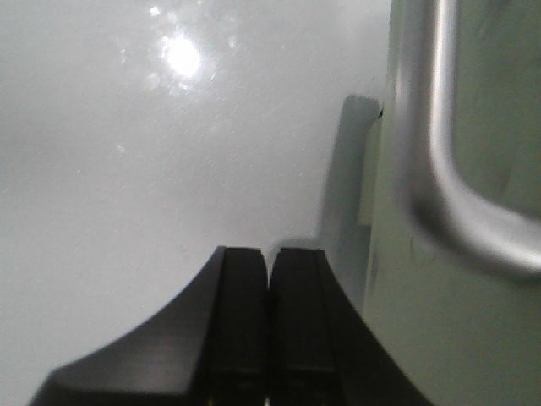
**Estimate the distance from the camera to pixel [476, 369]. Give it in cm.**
Approx. 13.9 centimetres.

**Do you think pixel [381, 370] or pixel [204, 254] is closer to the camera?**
Pixel [381, 370].

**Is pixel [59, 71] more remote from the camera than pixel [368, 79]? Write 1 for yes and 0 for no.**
0

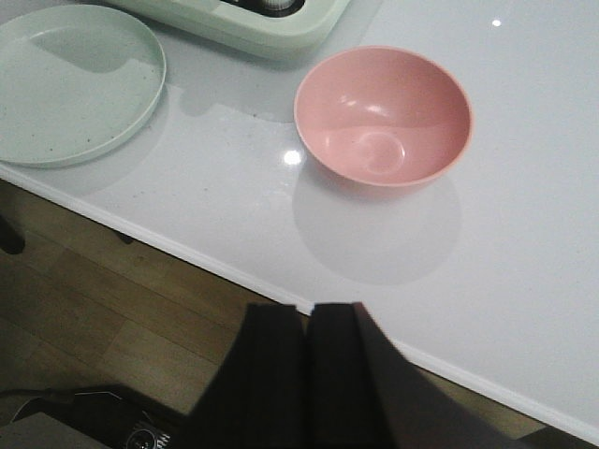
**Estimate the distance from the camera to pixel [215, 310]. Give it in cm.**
Approx. 112.3 centimetres.

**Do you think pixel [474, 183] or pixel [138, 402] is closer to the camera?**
Pixel [474, 183].

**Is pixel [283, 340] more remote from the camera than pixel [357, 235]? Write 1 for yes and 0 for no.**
0

